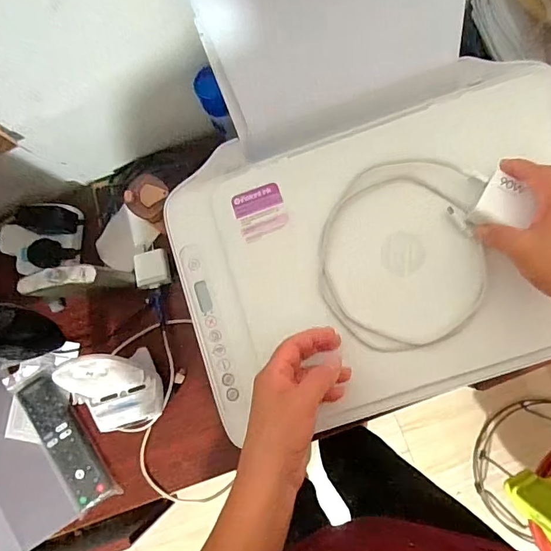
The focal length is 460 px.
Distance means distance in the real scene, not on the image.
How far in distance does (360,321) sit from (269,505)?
0.623ft

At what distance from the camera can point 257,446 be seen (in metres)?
0.329

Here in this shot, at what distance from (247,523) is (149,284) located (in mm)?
360

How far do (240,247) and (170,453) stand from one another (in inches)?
11.96

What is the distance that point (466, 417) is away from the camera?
1238 millimetres

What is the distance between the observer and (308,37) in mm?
421

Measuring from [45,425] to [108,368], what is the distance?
0.523 feet

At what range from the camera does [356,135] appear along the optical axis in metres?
0.472

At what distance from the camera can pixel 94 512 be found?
1.915 feet

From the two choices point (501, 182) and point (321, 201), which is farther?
point (321, 201)

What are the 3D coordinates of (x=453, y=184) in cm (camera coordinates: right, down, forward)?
(16.6, -8.5, 42.7)

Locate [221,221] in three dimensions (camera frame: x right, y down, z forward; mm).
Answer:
(-54, -54, 462)

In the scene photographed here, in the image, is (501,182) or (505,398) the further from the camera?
(505,398)

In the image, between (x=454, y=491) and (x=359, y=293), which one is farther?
(x=454, y=491)

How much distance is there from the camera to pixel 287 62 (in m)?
0.430

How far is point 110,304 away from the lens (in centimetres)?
62.0

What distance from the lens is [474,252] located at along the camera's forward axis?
422mm

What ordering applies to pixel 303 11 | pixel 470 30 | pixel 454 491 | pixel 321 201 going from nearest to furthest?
pixel 303 11
pixel 321 201
pixel 470 30
pixel 454 491

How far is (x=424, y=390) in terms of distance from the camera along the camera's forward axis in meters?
0.429

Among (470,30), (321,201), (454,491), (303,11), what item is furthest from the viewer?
(454,491)

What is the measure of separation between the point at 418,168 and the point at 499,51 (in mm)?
246

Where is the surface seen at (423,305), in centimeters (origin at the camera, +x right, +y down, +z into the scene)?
(14.0, 2.9, 43.2)

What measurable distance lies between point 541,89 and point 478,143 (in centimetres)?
6.8
